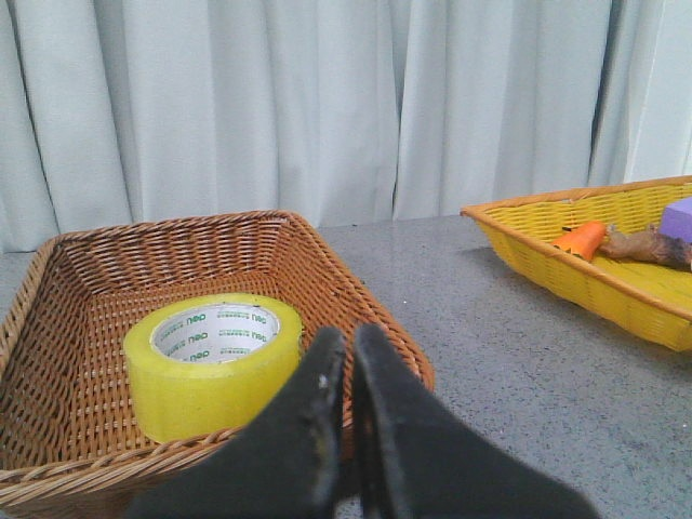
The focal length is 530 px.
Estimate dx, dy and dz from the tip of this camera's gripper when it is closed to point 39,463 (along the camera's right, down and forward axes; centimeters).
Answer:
(-16.8, 9.0, 17.8)

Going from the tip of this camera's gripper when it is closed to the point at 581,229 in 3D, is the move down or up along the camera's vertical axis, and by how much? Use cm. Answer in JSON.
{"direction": "up", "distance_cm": 4.2}

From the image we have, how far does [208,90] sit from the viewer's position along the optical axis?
2.052 feet

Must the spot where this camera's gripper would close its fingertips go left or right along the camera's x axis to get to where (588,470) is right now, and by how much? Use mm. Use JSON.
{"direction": "right", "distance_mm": 147}

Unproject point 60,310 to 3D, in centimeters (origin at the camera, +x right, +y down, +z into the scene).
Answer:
(-22.9, 5.8, 42.9)

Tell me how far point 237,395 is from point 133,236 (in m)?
0.28

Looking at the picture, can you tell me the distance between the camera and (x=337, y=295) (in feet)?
1.39

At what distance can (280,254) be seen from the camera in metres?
0.55

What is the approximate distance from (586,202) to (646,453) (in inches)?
14.88

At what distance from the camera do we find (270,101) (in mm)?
673

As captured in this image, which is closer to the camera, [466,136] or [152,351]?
[152,351]

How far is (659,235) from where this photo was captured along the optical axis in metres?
0.61

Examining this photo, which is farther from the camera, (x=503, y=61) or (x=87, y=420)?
(x=503, y=61)

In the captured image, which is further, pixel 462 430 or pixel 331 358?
pixel 331 358

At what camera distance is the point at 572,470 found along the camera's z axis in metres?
0.33

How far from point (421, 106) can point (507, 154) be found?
0.17 m

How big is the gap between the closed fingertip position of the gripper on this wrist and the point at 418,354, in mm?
214

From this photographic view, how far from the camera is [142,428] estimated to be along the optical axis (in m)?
0.33

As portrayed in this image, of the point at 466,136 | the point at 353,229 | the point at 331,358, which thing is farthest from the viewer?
the point at 466,136

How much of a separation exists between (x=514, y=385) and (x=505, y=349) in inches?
1.89

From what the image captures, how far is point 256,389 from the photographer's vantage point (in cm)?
30.9

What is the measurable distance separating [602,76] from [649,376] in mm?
555

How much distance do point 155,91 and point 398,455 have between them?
2.060ft

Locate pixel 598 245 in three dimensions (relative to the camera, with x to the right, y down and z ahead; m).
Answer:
(0.285, 0.009, 0.608)

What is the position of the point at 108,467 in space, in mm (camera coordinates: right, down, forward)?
(-104, 100, 234)

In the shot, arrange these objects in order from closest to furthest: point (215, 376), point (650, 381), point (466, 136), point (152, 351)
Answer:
point (215, 376) < point (152, 351) < point (650, 381) < point (466, 136)

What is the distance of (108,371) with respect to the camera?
393mm
